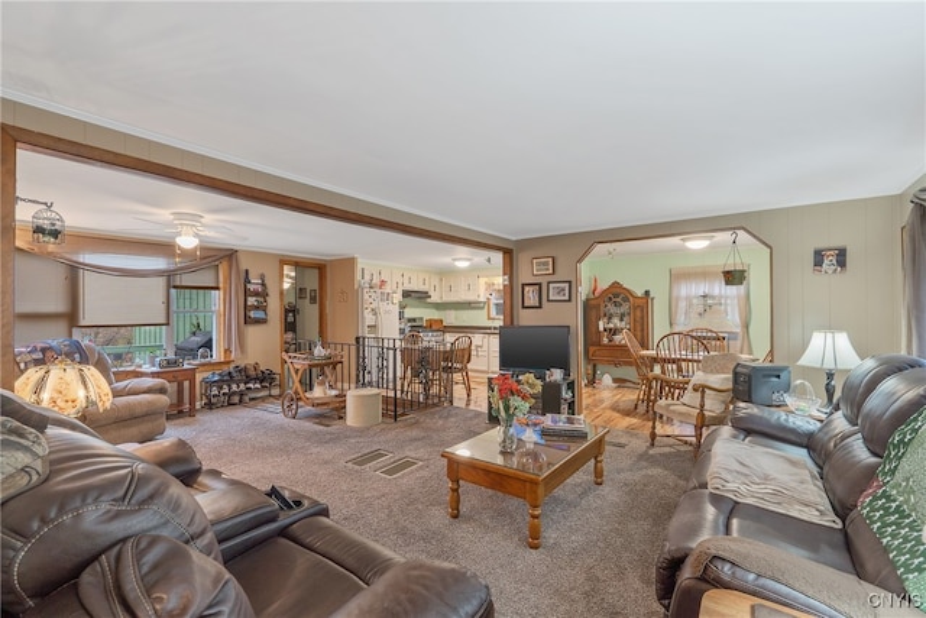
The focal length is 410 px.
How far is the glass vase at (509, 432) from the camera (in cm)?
272.1
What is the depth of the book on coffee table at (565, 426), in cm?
304.7
